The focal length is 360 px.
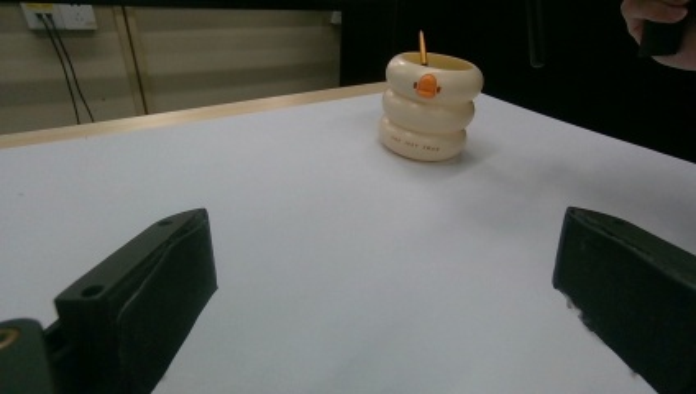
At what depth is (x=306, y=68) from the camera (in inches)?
71.28

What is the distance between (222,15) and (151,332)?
1.634 meters

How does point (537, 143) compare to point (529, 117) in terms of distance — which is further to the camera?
point (529, 117)

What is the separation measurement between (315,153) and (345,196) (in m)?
0.086

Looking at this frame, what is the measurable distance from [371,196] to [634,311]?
25.9cm

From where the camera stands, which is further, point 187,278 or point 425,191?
point 425,191

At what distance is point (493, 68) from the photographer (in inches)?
45.75

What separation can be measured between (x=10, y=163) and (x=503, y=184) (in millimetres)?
460

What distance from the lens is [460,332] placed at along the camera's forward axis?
0.685ft

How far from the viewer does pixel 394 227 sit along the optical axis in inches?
11.36

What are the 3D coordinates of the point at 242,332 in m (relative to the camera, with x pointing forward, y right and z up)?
(0.194, -0.058, -0.074)

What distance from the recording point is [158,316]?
6.7cm

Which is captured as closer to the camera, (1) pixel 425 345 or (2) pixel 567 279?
(2) pixel 567 279

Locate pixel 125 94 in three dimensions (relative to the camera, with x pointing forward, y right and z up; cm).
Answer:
(132.0, -83.1, 38.5)

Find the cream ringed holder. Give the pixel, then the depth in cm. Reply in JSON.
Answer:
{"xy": [427, 109], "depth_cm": 35.6}

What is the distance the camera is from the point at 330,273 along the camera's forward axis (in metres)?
0.239

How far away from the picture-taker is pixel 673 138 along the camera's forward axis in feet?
2.716

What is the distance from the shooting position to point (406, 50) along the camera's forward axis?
148.6 cm

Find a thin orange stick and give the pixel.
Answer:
[422,48]
